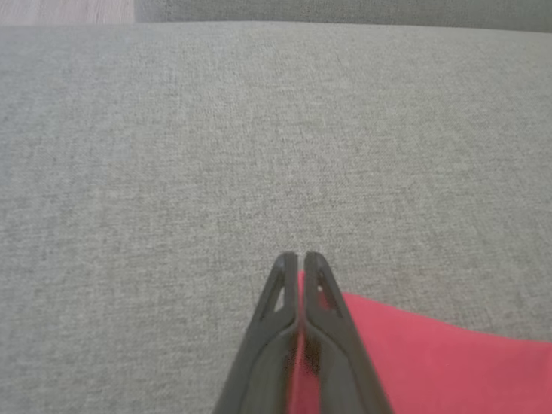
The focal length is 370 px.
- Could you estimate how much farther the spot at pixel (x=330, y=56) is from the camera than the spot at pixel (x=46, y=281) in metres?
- 0.074 meters.
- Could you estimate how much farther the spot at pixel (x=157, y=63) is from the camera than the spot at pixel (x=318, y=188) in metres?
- 0.040 meters.
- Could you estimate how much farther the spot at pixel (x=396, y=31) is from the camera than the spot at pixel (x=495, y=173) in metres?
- 0.060 meters.
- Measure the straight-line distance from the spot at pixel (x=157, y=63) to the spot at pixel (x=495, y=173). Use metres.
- 0.165 meters.
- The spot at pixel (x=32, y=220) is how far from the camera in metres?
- 0.135 meters.
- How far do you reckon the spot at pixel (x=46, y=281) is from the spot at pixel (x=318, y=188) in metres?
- 0.101 meters.
